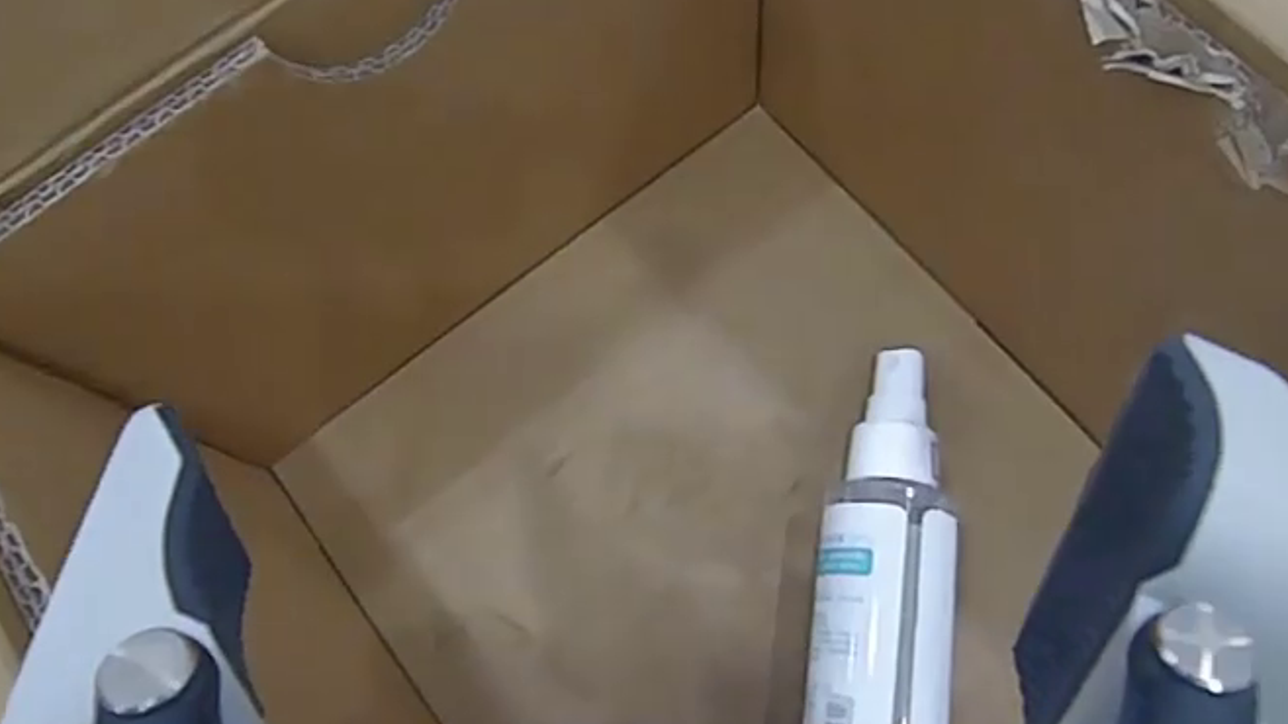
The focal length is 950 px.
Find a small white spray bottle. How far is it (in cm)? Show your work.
Position in the image: (881, 613)
Endpoints: (813, 592), (955, 600)
Apparent span = √((955 − 813)² + (600 − 592)²) = 142 px
Real span ≈ 3.9 cm
Distance = focal length × real span / apparent span = 950 × 3.9 / 142 = 26.1 cm
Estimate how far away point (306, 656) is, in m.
0.248
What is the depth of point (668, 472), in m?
0.303
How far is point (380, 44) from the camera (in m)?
0.213
